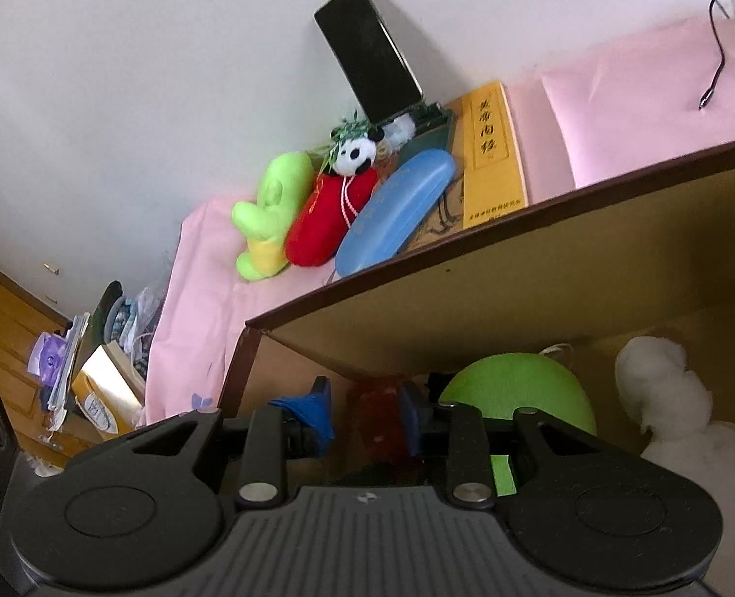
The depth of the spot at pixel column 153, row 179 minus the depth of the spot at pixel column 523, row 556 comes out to 56.6 cm.
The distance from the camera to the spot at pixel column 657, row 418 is 10.4 cm.
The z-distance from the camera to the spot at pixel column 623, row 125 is 22.3 cm.
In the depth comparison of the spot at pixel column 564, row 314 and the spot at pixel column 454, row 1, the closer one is the spot at pixel column 564, row 314.
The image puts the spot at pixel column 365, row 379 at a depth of 26.8 cm.
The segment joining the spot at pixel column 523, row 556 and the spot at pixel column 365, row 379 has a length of 23.0 cm.
